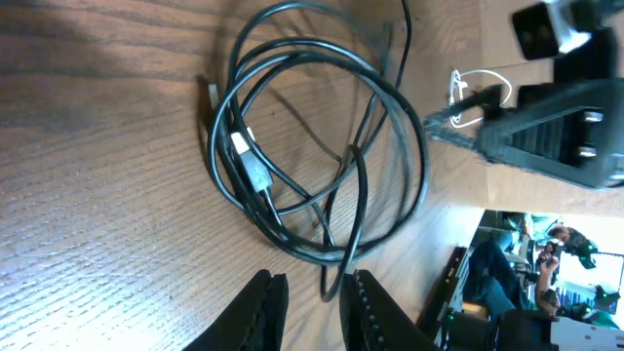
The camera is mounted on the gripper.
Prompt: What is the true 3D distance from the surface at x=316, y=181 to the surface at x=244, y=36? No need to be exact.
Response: approx 12 cm

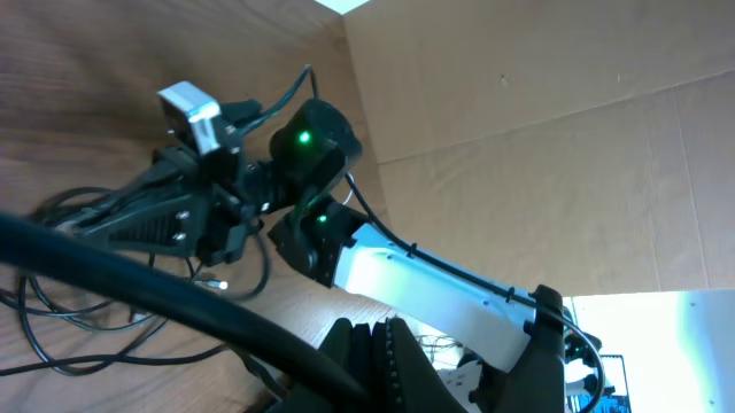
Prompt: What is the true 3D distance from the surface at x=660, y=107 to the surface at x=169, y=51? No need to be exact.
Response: approx 86 cm

